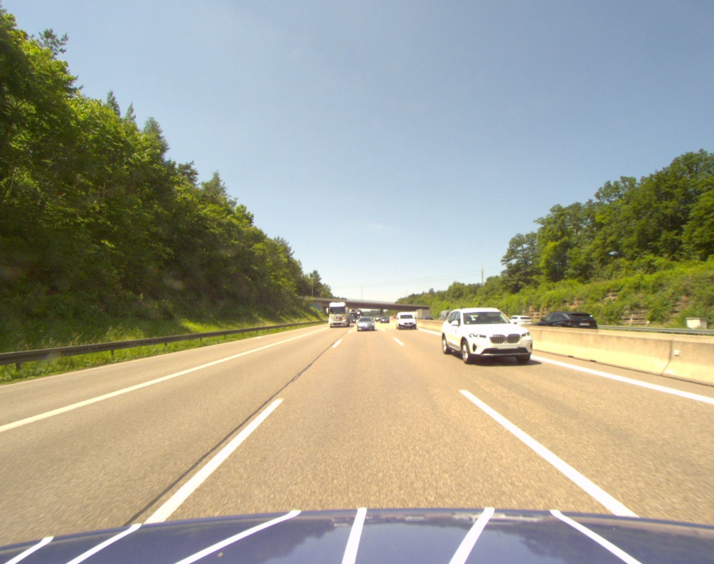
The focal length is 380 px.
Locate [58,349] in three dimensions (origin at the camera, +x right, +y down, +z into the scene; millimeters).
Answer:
(-10970, 2557, 13770)

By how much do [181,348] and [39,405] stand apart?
1203 centimetres

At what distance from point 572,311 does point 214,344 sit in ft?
163

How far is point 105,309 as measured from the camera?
23219 millimetres

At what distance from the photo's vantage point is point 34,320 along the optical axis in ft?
54.4

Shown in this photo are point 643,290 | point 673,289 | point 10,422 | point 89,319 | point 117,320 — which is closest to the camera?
point 10,422

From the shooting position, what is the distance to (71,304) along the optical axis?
19311 mm

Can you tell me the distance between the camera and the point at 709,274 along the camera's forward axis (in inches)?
1301

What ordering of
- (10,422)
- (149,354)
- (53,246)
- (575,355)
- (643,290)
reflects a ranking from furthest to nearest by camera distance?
(643,290)
(53,246)
(149,354)
(575,355)
(10,422)

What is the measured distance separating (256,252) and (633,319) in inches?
2102

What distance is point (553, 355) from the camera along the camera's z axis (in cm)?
1261

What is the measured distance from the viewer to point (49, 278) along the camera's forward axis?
20727mm

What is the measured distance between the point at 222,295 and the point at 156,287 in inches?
560

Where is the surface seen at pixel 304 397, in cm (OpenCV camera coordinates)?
(-110, 242, 760)

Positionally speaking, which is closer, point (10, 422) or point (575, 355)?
point (10, 422)

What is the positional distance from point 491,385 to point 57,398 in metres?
9.61

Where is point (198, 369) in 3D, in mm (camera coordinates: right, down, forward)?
(-5268, 2960, 12301)

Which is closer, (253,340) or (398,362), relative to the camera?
(398,362)

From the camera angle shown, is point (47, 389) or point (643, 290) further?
point (643, 290)

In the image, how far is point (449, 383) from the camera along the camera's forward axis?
8.50 metres

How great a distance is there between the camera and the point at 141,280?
3340cm

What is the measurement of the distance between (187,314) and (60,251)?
12197mm

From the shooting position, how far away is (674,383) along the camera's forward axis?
751cm
